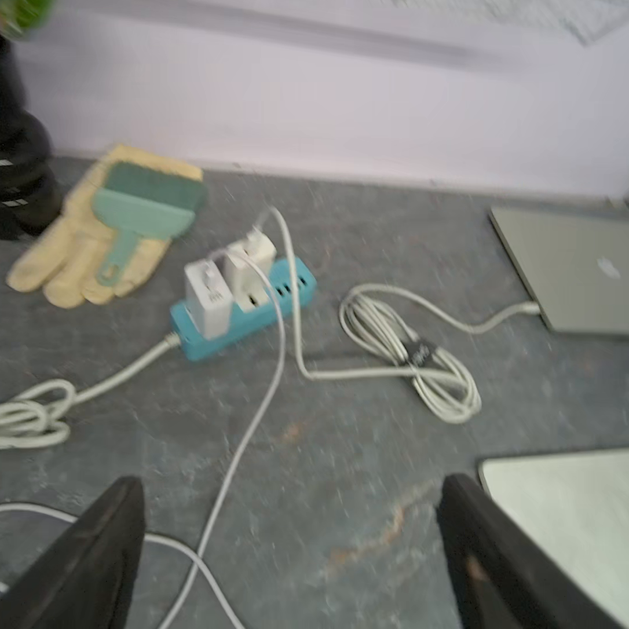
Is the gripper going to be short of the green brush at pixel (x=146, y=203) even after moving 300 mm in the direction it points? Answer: Yes.
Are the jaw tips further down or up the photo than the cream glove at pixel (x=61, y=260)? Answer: Down.
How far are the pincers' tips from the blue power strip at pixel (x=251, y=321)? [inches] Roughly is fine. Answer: 12
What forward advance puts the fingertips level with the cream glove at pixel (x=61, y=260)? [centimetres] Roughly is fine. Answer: 33
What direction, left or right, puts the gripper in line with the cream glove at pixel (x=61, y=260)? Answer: left
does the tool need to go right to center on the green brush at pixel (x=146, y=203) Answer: No.
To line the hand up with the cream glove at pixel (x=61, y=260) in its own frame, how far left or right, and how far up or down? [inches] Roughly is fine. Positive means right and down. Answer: -9, 4
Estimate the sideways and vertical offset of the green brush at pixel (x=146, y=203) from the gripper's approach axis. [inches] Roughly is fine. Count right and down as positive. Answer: -7, 2
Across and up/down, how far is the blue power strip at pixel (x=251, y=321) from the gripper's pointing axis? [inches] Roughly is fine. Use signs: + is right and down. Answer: -1, 5
